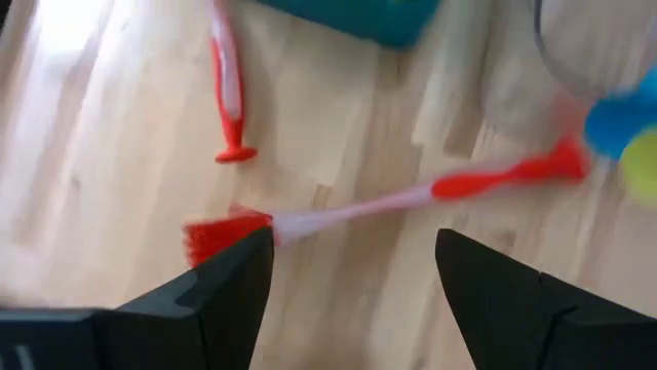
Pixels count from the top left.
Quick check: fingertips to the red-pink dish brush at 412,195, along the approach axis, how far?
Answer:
Something like 12.5 centimetres.
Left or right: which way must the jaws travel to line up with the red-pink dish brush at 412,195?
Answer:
The red-pink dish brush at 412,195? right.
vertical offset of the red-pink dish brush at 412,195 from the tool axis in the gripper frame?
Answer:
It's 3.1 centimetres down in the gripper's frame.
